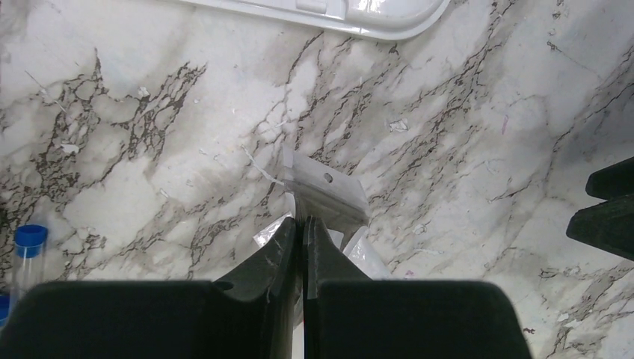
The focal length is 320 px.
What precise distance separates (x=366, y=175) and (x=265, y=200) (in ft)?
0.210

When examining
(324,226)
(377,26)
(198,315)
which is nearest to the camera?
(198,315)

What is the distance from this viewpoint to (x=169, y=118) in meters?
0.184

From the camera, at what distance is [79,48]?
0.173 metres

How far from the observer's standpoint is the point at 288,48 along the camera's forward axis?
179 millimetres

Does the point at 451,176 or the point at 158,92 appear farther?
the point at 451,176

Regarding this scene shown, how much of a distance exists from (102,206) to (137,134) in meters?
0.051

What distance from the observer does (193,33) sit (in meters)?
0.174

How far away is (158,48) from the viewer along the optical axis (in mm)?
175

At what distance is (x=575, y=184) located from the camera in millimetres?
209

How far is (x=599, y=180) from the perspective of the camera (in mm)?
179

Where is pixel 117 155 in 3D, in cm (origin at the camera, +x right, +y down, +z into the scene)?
(-11.9, -1.6, 18.8)

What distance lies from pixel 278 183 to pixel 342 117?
0.055 meters

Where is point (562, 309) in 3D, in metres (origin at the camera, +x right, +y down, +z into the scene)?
(0.177, 0.092, 0.233)

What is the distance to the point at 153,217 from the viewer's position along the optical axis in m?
0.199

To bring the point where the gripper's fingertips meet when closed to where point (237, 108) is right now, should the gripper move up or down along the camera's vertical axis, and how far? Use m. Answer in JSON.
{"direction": "up", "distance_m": 0.062}

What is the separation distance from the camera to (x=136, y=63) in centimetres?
17.6

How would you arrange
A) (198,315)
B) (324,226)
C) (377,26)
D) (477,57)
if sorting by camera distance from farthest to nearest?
(477,57)
(377,26)
(324,226)
(198,315)

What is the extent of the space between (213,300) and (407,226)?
7.45 inches

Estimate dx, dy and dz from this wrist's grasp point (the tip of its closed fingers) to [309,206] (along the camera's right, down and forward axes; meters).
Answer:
(0.002, -0.008, 0.003)

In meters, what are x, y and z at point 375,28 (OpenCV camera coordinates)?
(0.029, -0.080, 0.167)

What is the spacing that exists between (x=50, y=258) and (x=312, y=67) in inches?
7.90

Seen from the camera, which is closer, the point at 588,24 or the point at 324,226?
the point at 324,226

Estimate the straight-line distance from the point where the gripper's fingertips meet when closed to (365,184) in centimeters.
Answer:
6.5

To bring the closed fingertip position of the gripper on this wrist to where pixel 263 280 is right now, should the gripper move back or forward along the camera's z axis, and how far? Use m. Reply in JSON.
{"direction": "back", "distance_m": 0.072}

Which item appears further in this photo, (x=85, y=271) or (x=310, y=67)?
(x=85, y=271)
